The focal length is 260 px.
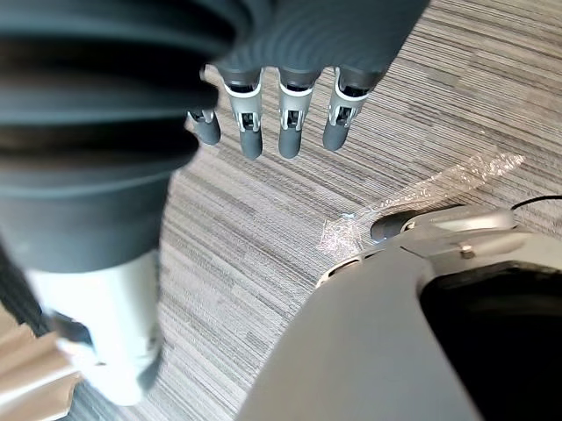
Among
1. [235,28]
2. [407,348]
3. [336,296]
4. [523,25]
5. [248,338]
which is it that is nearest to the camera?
[235,28]

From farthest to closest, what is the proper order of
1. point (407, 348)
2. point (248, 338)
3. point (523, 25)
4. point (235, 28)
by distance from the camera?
point (248, 338)
point (523, 25)
point (407, 348)
point (235, 28)

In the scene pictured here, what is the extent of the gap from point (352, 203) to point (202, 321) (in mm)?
531

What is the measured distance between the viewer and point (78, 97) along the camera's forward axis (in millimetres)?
45

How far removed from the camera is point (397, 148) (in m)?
0.538

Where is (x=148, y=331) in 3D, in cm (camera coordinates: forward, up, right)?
(9.1, -3.8, -4.3)

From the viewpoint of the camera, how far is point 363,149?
0.564 m

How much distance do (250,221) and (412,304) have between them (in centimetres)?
59.2

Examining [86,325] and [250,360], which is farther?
[250,360]

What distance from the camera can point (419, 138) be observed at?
0.522 metres

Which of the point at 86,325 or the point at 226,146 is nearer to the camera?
the point at 86,325

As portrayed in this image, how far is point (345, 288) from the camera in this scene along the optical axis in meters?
0.122

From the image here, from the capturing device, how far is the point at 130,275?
0.076m

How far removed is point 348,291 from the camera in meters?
0.119

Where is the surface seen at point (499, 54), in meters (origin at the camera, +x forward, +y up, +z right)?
(0.472, 0.302, 0.409)

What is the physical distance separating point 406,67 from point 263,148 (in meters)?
0.341

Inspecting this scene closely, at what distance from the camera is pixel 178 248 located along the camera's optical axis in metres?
0.787

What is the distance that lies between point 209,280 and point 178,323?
0.185 meters

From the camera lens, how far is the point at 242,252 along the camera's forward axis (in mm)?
692

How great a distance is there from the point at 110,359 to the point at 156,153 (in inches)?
2.91

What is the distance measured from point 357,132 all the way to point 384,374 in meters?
0.568

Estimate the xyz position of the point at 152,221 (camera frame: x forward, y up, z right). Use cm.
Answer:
(7.3, 0.0, -3.4)

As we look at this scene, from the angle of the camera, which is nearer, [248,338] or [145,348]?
[145,348]
